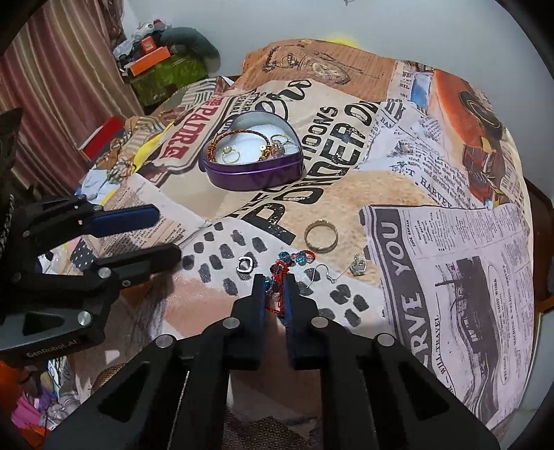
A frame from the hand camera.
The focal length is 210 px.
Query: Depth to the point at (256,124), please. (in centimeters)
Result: 24.1 cm.
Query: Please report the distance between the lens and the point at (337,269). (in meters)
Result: 0.126 m.
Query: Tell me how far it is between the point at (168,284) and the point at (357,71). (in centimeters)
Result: 61.9 cm.
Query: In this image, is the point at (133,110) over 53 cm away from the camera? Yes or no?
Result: Yes.
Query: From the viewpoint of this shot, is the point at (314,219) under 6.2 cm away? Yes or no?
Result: No.
